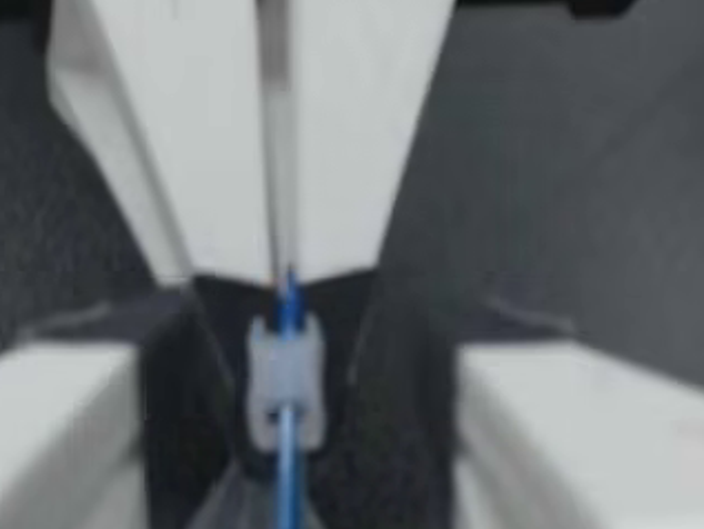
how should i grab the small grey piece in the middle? pinch it gently by its two sides and keep it lined up with the strip it sits on.
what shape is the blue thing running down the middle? a thin, straight strip
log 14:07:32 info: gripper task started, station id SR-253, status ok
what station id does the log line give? the station id in the log is SR-253.
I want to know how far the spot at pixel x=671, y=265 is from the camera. roughly 30.3 centimetres
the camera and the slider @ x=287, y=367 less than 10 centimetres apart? no
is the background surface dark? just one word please yes
